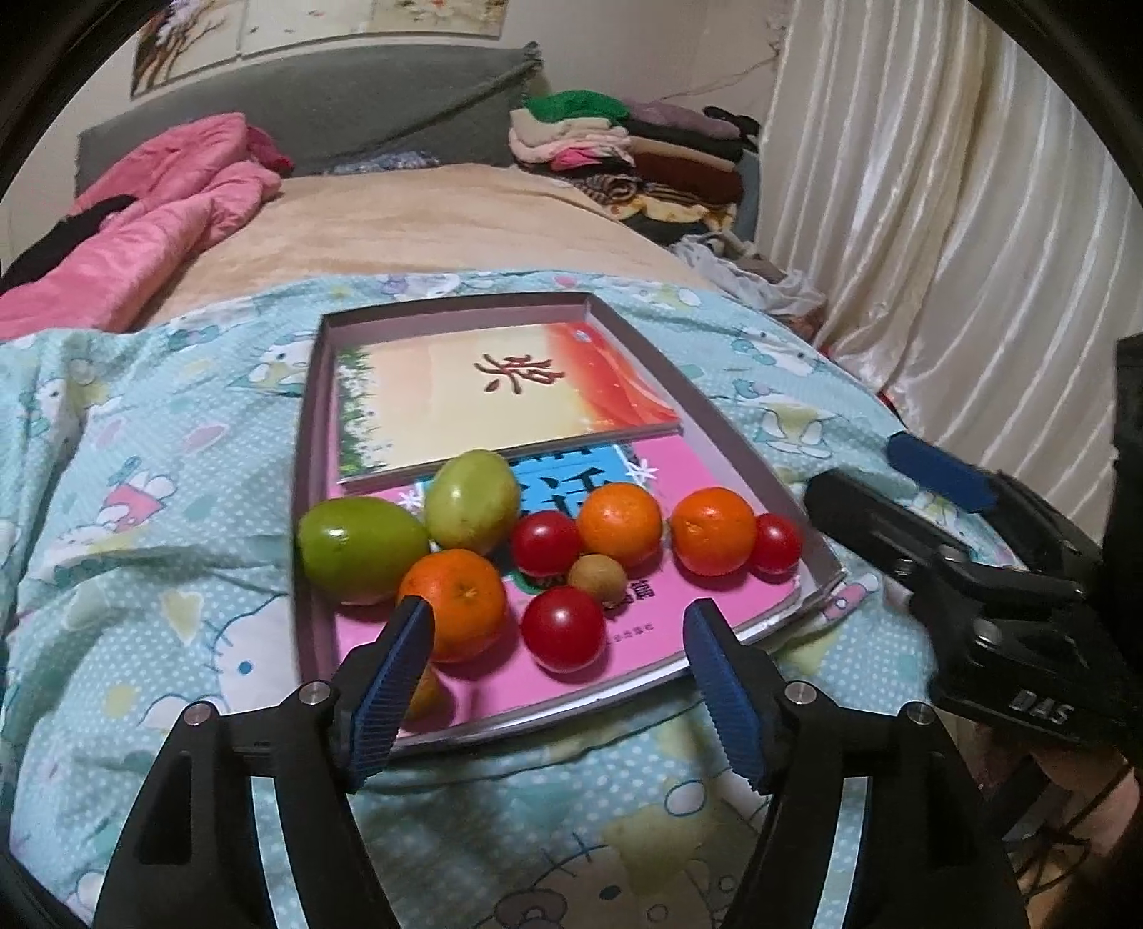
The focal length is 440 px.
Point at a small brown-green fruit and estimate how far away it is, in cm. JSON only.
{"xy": [597, 577], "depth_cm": 16.8}
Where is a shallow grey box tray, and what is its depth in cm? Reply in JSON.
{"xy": [313, 401], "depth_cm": 21.8}
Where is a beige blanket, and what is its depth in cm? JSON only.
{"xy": [429, 222], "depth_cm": 59.9}
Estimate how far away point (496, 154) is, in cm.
145.7
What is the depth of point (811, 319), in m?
1.19
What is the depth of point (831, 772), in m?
0.05
